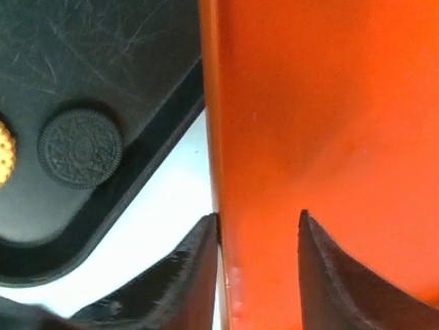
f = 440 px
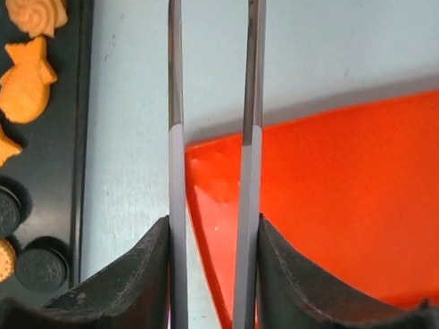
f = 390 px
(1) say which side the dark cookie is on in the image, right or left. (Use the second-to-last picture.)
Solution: left
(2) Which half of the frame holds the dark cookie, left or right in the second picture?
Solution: left
